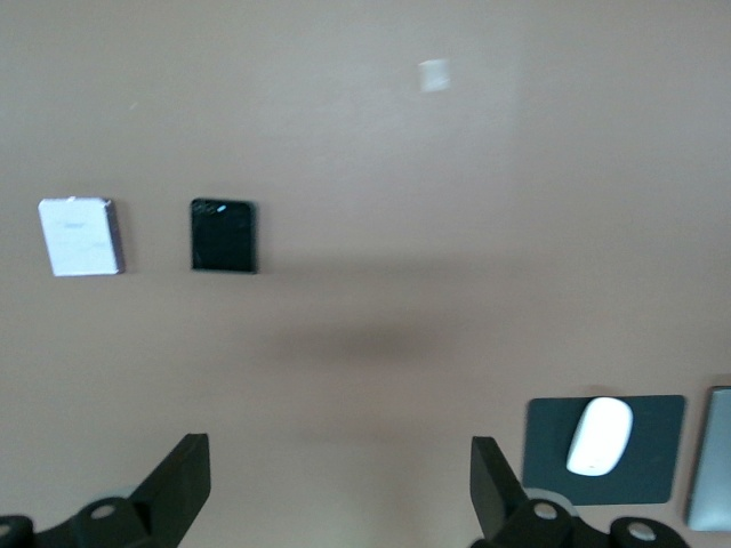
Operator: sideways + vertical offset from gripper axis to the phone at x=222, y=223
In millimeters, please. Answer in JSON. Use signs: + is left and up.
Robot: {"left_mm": 155, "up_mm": 95}
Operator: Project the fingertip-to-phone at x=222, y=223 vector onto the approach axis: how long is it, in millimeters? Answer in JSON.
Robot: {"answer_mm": 341}
